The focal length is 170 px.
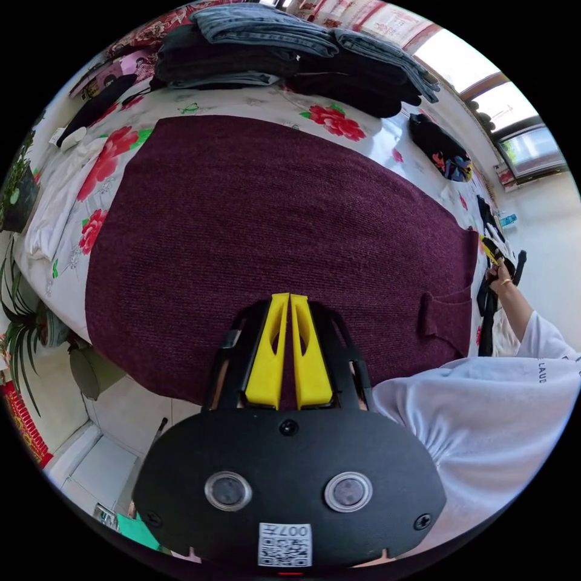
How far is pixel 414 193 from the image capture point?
318mm

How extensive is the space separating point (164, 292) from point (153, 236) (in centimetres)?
8.2

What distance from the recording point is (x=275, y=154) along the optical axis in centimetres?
23.3

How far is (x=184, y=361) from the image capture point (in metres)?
0.184

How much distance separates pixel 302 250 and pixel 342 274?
7.0 cm

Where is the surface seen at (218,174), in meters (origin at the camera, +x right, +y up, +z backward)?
(-0.115, 0.186, -0.209)

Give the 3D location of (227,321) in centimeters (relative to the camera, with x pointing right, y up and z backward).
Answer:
(-8.2, -3.2, -20.3)

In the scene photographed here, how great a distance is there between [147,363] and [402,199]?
55.2 cm

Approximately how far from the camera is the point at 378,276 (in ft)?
0.873

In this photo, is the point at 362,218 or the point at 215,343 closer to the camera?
the point at 215,343

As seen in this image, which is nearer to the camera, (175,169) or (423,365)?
(175,169)

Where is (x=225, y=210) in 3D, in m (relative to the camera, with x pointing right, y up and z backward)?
(-0.096, 0.120, -0.212)

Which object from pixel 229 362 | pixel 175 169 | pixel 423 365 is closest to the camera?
pixel 229 362

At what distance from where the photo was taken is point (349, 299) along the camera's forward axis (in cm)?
24.5

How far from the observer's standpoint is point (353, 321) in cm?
24.3

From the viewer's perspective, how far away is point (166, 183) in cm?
18.7

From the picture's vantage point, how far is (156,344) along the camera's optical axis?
17.4cm

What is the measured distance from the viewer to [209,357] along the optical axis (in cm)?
19.3

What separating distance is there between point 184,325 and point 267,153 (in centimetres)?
29.7

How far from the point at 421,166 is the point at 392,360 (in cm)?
61.1

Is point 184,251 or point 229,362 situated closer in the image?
point 229,362

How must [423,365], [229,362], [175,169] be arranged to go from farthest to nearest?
[423,365] → [175,169] → [229,362]

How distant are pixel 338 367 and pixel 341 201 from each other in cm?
26.8
